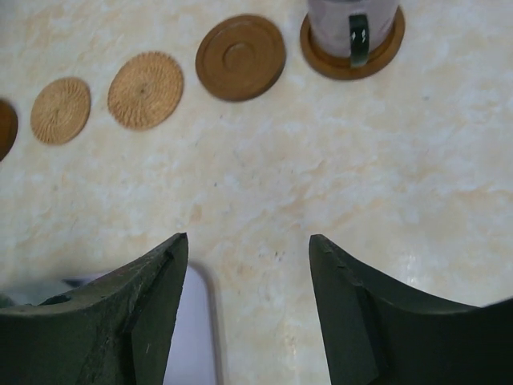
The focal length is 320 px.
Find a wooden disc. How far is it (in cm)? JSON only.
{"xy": [241, 55], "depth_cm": 36.9}
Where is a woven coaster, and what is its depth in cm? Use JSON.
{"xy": [147, 87], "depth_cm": 39.8}
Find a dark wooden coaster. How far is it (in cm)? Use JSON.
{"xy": [8, 114], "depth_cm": 44.5}
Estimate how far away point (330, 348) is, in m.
0.109
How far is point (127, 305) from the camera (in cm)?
7.7
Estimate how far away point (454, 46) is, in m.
0.316
